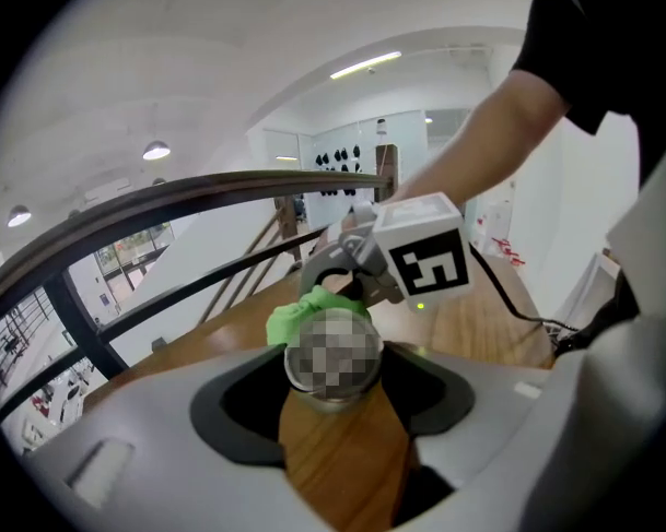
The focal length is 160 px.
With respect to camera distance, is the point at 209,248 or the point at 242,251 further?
the point at 242,251

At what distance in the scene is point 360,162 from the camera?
2.99 meters

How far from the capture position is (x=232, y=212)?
1.62m

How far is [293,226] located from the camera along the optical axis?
2.17 meters

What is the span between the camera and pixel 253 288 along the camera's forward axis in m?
1.87

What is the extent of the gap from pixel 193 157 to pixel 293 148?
246.4 centimetres

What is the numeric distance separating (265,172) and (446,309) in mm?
548

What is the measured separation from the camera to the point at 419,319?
0.27 meters

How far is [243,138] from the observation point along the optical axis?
2119 millimetres

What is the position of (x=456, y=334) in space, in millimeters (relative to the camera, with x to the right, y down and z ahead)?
(202, 113, 221)

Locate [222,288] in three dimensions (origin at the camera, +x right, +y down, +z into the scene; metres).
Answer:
(-1.191, 0.249, 1.570)

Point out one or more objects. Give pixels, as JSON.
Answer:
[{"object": "cloth", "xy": [305, 312]}]

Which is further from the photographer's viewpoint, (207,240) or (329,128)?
(329,128)

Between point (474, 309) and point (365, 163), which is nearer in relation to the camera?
point (474, 309)

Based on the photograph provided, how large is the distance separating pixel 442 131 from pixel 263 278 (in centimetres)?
576.7

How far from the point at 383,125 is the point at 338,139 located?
8.874 ft

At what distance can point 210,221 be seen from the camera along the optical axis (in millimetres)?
1446

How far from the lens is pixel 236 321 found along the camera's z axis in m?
0.29
